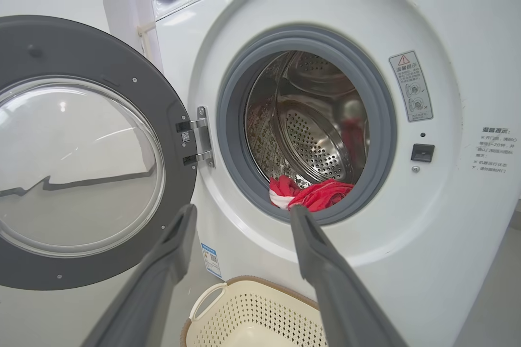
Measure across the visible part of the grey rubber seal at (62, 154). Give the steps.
True size ≈ 45.6 cm
Edges: (62, 19), (62, 288)
Apparent size = 288 − 19 = 269 px
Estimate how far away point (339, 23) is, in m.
0.296
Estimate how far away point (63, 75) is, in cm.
36.2
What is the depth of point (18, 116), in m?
0.340
